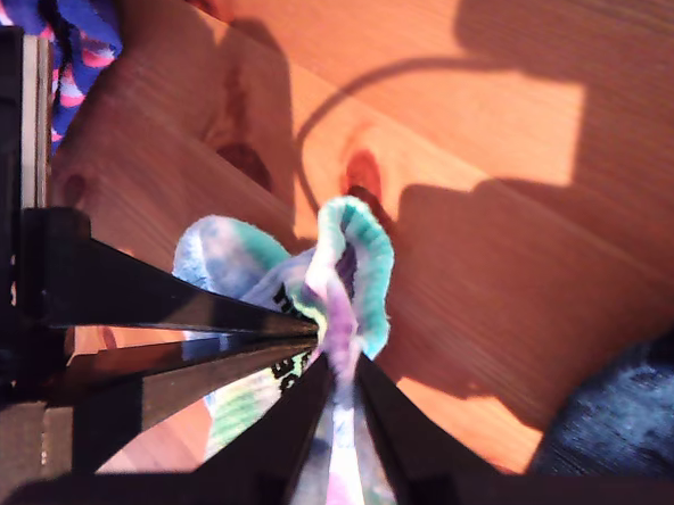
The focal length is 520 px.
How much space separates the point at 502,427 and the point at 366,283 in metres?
0.06

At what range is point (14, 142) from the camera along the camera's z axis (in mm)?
136

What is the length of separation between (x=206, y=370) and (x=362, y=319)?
5.1 centimetres

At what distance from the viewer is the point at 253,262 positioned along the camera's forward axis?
19.2 centimetres

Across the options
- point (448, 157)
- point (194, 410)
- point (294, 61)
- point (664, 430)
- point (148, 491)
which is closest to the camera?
point (148, 491)

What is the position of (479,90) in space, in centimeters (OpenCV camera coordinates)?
(4.1, -4.6, 14.9)

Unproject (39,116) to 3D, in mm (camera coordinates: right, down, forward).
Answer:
(-81, -37, 142)

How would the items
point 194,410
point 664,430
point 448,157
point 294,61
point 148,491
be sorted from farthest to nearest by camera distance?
point 194,410 → point 294,61 → point 448,157 → point 664,430 → point 148,491

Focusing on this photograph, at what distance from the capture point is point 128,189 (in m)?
0.26

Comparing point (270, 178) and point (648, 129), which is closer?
point (648, 129)

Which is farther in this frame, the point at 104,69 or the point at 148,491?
the point at 104,69

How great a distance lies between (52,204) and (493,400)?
0.27 meters

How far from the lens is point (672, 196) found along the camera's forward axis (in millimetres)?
126

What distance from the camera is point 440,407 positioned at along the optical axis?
0.559 ft

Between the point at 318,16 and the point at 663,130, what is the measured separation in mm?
112

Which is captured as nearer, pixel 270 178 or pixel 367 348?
pixel 367 348

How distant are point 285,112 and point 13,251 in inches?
3.98

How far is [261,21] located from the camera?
192 mm

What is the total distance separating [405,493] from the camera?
74 mm

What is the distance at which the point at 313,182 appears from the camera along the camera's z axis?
18.8cm

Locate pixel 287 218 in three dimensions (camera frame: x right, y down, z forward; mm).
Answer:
(-19, -13, 198)

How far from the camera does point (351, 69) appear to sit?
0.17 meters
